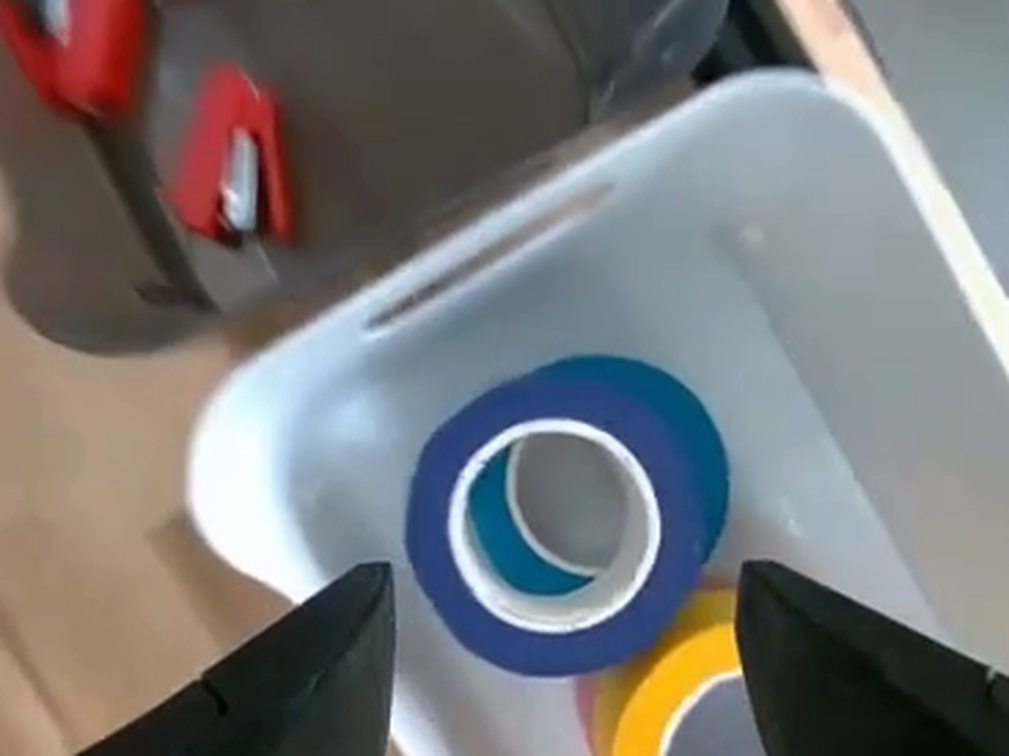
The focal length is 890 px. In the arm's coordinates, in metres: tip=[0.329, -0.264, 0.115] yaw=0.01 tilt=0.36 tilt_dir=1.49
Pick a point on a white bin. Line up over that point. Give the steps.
White bin: pixel (727, 254)
Going straight down, the gripper lands at: (525, 524)
Error right in the picture: about 0.051 m
Error up in the picture: about 0.065 m
Picture right, in the arm's axes = (cos(yaw), sin(yaw)) = (cos(0.01), sin(0.01)) = (1.000, 0.010)
Picture up, in the arm's axes = (-sin(yaw), cos(yaw)) = (-0.010, 1.000)
Move = error right * picture right + error up * picture up = 0.051 * (1.000, 0.010) + 0.065 * (-0.010, 1.000) = (0.050, 0.066) m
Goal = tip + move = (0.329, -0.264) + (0.050, 0.066) = (0.379, -0.198) m
Distance to move = sqrt(0.050^2 + 0.066^2) = 0.083 m
Already lined up (within 0.02 m)? 0.083 >= 0.02, so no
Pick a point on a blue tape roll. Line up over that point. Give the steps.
Blue tape roll: pixel (573, 633)
Going straight down, the gripper lands at: (525, 524)
Error right in the picture: about 0.008 m
Error up in the picture: about -0.019 m
Picture right, in the arm's axes = (cos(yaw), sin(yaw)) = (cos(0.01), sin(0.01)) = (1.000, 0.010)
Picture up, in the arm's axes = (-sin(yaw), cos(yaw)) = (-0.010, 1.000)
Move = error right * picture right + error up * picture up = 0.008 * (1.000, 0.010) + (-0.019) * (-0.010, 1.000) = (0.008, -0.019) m
Goal = tip + move = (0.329, -0.264) + (0.008, -0.019) = (0.337, -0.283) m
Distance to move = sqrt(0.008^2 + (-0.019)^2) = 0.021 m
Already lined up (within 0.02 m)? 0.021 >= 0.02, so no
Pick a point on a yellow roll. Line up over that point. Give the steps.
Yellow roll: pixel (672, 721)
Going straight down, the gripper lands at: (525, 524)
Error right in the picture: about 0.028 m
Error up in the picture: about -0.037 m
Picture right, in the arm's axes = (cos(yaw), sin(yaw)) = (cos(0.01), sin(0.01)) = (1.000, 0.010)
Picture up, in the arm's axes = (-sin(yaw), cos(yaw)) = (-0.010, 1.000)
Move = error right * picture right + error up * picture up = 0.028 * (1.000, 0.010) + (-0.037) * (-0.010, 1.000) = (0.028, -0.037) m
Goal = tip + move = (0.329, -0.264) + (0.028, -0.037) = (0.357, -0.301) m
Distance to move = sqrt(0.028^2 + (-0.037)^2) = 0.046 m
Already lined up (within 0.02 m)? 0.046 >= 0.02, so no
